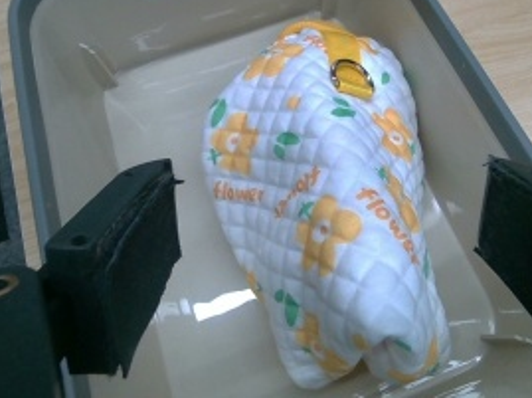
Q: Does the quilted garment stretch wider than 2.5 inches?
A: yes
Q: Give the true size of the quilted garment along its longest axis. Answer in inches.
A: 6.3 inches
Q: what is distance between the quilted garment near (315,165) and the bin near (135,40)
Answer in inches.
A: 6.7 inches
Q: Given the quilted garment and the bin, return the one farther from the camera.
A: the bin
